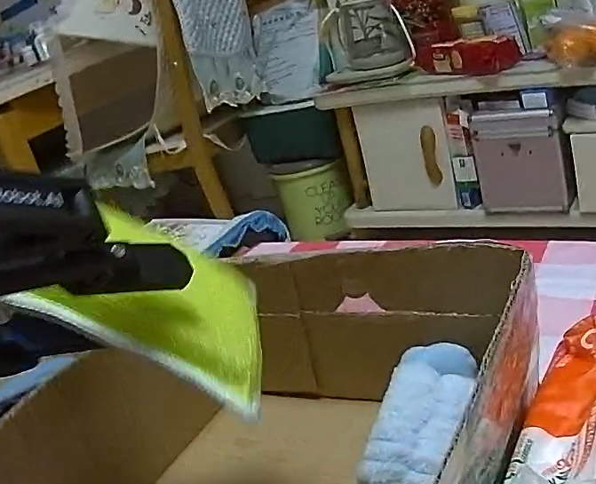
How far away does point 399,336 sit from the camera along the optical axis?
1.145ft

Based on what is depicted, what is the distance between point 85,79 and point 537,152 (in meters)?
1.082

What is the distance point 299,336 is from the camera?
1.249 feet

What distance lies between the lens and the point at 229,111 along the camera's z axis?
1.846 meters

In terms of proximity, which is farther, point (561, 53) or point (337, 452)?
point (561, 53)

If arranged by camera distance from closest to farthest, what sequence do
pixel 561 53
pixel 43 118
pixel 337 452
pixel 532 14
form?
pixel 337 452, pixel 561 53, pixel 532 14, pixel 43 118

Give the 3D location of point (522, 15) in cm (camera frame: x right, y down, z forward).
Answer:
(52.8, -53.1, 141.8)

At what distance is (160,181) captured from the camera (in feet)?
6.444

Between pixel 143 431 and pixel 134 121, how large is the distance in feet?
5.001

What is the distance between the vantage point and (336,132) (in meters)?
1.724

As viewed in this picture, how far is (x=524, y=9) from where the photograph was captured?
1433 millimetres

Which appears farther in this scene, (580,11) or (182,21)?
(182,21)

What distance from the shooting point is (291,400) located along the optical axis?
15.63 inches

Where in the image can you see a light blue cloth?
[422, 411]

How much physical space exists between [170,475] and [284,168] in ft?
4.990

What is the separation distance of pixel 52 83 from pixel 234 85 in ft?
1.638

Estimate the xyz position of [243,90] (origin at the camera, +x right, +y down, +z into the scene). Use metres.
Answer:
(-0.134, -0.403, 1.728)

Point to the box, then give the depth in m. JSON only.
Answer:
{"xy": [413, 287], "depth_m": 0.338}

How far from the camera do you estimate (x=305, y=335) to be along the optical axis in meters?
0.378

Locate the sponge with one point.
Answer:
(182,322)
